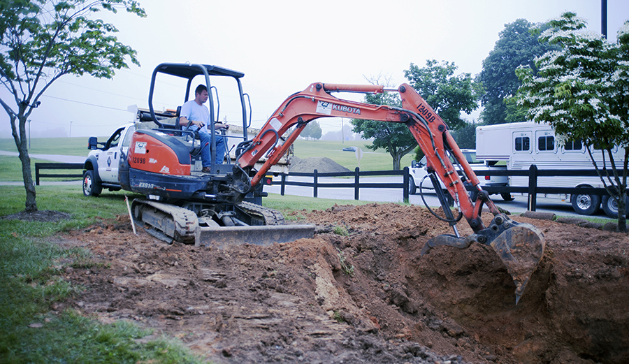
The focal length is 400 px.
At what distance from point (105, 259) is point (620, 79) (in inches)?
297

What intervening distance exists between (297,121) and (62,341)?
424 centimetres

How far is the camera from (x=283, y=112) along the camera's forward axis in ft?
20.1

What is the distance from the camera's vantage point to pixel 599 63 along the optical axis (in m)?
6.45

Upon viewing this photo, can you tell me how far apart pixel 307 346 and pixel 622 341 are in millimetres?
3893

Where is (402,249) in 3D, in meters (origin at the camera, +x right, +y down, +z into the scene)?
(1.33, 1.01, 6.04)

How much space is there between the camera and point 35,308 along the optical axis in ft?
9.59

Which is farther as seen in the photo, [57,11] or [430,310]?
[57,11]

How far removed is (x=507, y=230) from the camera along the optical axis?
4309 mm

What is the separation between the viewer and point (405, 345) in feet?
10.6

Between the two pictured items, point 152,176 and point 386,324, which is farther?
point 152,176

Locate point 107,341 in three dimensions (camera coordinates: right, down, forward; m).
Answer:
(-1.32, 1.02, 2.56)

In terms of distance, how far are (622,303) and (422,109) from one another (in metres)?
3.21

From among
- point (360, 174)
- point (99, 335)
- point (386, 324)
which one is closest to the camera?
point (99, 335)

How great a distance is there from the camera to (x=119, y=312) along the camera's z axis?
3.13m

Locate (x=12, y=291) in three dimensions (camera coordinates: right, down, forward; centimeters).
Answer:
(-244, 88, 322)

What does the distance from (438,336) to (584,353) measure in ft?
5.62

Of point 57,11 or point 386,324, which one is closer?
point 386,324

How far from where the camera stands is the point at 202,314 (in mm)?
3236

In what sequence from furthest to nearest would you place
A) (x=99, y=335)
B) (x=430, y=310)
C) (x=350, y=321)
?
(x=430, y=310) → (x=350, y=321) → (x=99, y=335)

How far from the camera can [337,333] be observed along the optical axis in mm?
3141

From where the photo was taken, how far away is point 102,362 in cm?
232

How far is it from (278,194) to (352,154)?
182 feet
